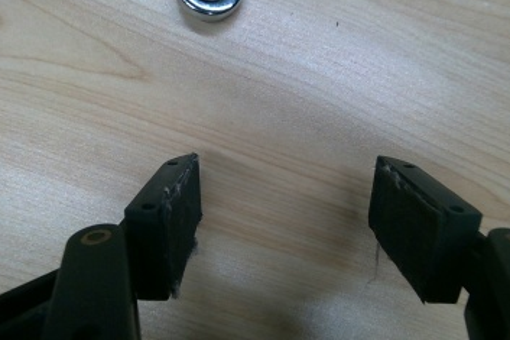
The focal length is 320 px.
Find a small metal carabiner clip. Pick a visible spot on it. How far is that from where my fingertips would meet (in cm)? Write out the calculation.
Where the fingertips would meet: pixel (284, 184), depth ≈ 11.2 cm
Small metal carabiner clip: pixel (210, 10), depth ≈ 10.3 cm
Forward = object depth - fingertip depth = 10.3 - 11.2 = -0.9 cm
Right of the fingertips ≈ -2.5 cm
Down from the fingertips ≈ -5.7 cm
Straight-line distance = √(forward² + right² + down²) = √((-0.9)² + (-2.5)² + (-5.7)²) = 6.3 cm
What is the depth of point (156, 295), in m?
0.070
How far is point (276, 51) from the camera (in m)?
0.109
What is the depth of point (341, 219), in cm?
11.2
